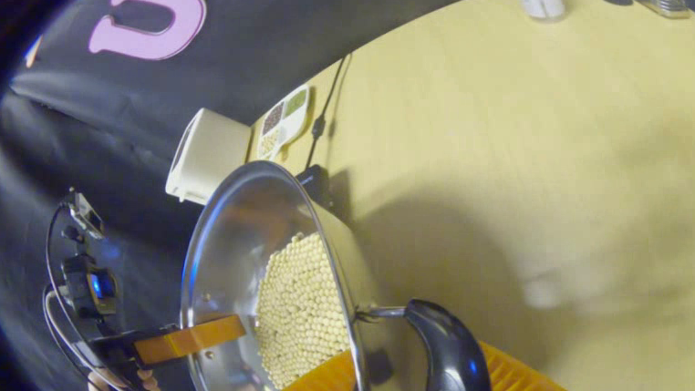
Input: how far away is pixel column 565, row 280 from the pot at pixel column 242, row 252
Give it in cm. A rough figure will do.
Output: around 28 cm
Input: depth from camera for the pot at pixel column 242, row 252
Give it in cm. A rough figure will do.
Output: around 28 cm
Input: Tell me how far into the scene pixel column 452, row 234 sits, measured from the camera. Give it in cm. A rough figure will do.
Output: around 17 cm
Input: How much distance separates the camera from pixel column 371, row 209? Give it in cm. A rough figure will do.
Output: around 22 cm
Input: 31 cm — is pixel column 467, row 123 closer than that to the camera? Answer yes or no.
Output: yes
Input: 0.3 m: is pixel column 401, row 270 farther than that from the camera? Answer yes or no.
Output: no
